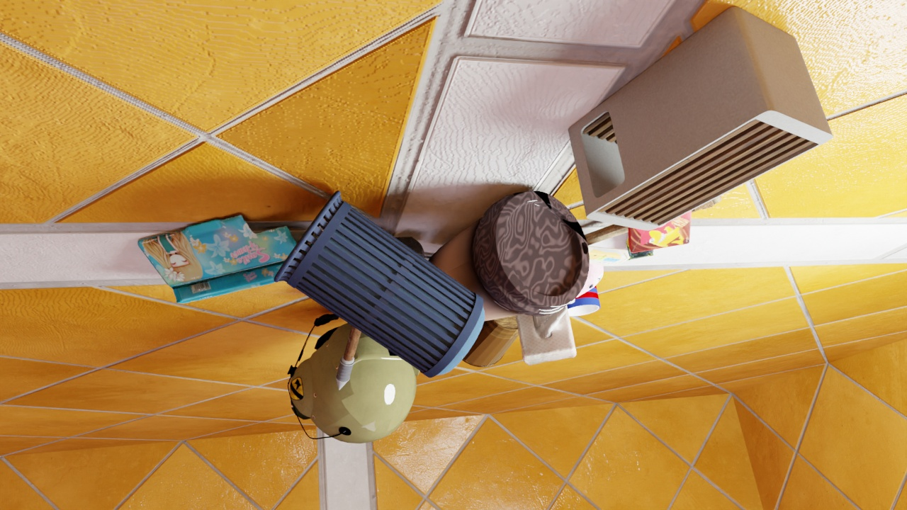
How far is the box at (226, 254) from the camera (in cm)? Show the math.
Edges: (158, 273), (295, 239)
Real size ≈ 20.5 cm
Size in the image = √((295 - 158)² + (273 - 239)²) = 141 px
Focal length ≈ 650 px
Depth = focal length × real size / size in the image = 650 × 20.5 / 141 = 94.5 cm
